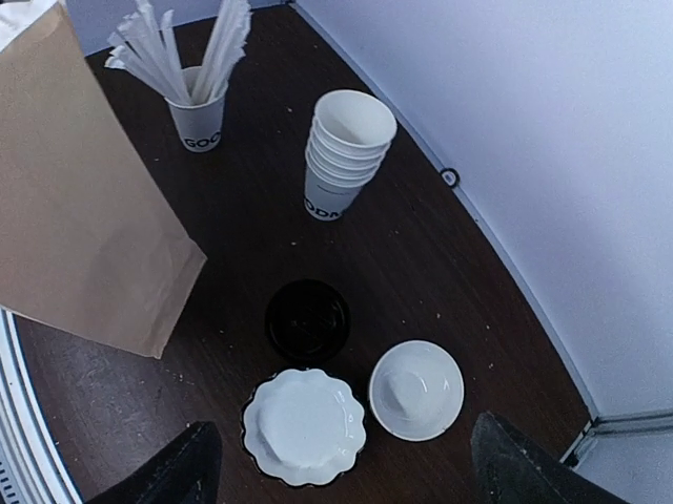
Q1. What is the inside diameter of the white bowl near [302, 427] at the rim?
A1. Roughly 12.5 cm

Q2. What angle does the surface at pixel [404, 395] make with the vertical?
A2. Roughly 73 deg

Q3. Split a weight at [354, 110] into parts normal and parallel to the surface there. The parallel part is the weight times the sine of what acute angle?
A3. Roughly 51 deg

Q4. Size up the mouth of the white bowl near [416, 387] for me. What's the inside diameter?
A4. Roughly 10.5 cm

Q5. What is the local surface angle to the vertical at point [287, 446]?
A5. Roughly 89 deg

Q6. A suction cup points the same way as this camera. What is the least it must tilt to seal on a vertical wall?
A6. Roughly 63 deg

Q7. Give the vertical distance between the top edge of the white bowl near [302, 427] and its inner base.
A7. Roughly 3.1 cm

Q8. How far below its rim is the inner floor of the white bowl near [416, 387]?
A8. Roughly 4.9 cm

